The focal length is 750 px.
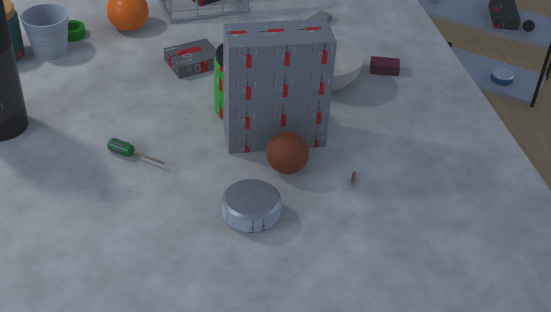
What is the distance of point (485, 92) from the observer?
2.872 metres

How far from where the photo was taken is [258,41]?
1.101m

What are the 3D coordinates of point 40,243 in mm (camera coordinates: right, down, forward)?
(-326, 121, 1047)

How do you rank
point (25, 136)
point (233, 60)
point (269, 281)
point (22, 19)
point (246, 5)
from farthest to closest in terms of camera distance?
point (246, 5) > point (22, 19) > point (25, 136) > point (233, 60) > point (269, 281)

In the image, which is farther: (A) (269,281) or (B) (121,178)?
(B) (121,178)

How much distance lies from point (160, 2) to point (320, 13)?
33.1 cm

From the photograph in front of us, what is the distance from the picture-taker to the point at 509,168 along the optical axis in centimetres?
121.3

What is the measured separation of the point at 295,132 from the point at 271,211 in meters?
0.185

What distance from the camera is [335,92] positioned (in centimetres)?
135.7

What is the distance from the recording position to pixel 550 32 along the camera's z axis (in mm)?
2727

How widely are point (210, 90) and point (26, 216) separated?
41.0 cm

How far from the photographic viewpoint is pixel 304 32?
3.696ft

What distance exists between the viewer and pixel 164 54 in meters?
1.404

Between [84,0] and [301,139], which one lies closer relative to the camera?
[301,139]

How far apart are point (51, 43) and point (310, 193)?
575mm

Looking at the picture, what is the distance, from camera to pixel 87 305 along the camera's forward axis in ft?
3.175

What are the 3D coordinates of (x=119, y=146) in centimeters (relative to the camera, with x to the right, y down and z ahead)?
(-24.5, -1.5, 118.6)
